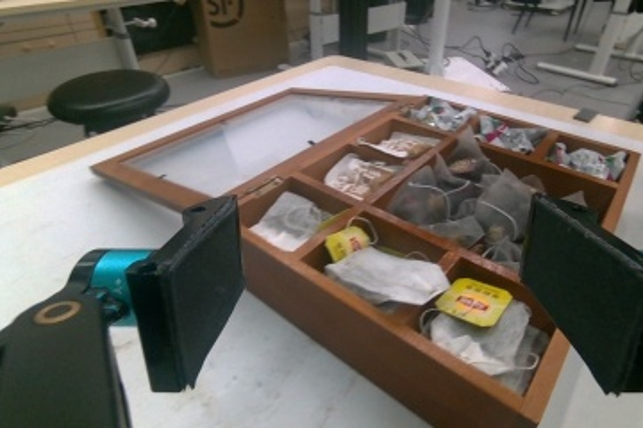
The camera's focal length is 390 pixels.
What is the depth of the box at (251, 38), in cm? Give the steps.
Real size ≈ 55.1 cm
Endpoints: (199, 38), (286, 38)
Apparent size = 286 - 199 = 87 px
Distance = focal length · real size / apparent size = 390 · 55.1 / 87 = 247.0 cm
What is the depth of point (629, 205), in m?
0.333
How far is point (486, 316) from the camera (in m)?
0.176
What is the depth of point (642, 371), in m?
0.070
